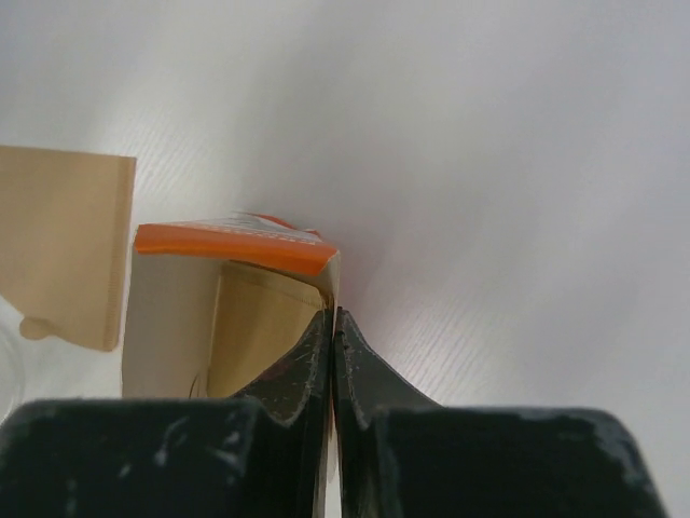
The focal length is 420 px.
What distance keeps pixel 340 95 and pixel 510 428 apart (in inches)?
8.84

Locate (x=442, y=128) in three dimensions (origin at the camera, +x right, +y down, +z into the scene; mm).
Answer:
(53, -73, 229)

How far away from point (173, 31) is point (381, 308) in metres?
0.19

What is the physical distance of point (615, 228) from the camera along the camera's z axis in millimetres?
228

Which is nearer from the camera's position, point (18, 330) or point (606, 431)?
point (606, 431)

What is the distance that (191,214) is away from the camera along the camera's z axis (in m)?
0.24

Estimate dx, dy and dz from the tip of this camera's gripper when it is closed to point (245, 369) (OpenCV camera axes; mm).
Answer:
(-43, 30, 49)

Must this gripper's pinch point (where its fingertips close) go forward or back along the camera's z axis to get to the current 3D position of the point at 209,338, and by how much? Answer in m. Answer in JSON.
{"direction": "forward", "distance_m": 0.053}

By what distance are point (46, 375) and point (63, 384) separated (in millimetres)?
11

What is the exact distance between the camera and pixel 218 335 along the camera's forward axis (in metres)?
0.20

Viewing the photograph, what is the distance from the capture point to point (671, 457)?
23.4cm

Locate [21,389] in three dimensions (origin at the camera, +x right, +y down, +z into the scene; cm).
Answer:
(-19.7, 7.7, 25.3)

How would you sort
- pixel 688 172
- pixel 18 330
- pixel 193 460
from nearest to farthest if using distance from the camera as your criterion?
1. pixel 193 460
2. pixel 688 172
3. pixel 18 330

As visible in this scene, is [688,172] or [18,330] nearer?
[688,172]

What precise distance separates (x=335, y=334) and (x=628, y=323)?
0.20 metres

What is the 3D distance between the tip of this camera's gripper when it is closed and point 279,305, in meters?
0.05

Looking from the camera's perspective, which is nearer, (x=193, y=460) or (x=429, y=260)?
(x=193, y=460)

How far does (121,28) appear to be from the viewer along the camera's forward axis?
0.23 m

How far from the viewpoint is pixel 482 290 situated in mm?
234

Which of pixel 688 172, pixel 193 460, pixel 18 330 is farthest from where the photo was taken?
pixel 18 330

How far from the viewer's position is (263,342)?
195 mm

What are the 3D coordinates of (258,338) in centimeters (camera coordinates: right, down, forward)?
(-4.0, 3.5, 19.6)

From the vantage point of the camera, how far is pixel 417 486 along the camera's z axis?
0.03 metres

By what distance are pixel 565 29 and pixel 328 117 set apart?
0.13 m

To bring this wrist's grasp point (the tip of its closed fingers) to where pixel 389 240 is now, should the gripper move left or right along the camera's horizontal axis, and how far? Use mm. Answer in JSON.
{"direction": "right", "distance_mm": 29}

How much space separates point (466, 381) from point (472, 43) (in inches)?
7.28

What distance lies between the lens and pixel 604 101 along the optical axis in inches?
8.80
